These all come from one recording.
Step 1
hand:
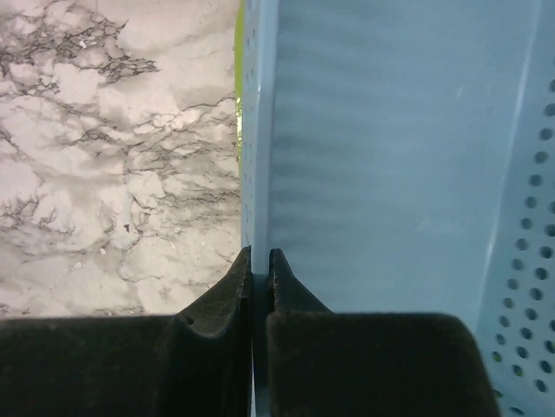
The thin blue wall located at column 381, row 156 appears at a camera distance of 23.2 centimetres.
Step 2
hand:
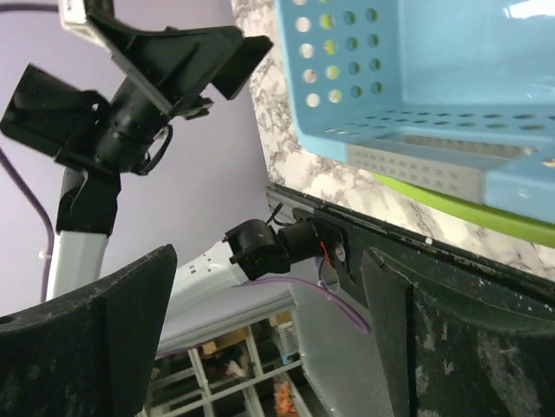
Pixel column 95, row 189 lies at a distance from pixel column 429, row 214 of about 33.5 centimetres.
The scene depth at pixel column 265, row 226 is 55.2 centimetres.
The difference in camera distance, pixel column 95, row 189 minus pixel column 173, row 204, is -42.1 centimetres.
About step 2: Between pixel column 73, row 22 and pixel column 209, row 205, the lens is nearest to pixel column 73, row 22.
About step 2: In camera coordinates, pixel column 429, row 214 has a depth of 30.9 centimetres.
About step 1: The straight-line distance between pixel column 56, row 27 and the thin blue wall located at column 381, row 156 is 36.3 centimetres.
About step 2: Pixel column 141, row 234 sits 76.8 centimetres from the camera.
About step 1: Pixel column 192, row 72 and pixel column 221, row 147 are 7.7 centimetres apart.
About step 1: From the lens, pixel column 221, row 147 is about 33.5 centimetres away.
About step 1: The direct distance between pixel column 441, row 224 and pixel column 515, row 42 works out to 13.7 centimetres.
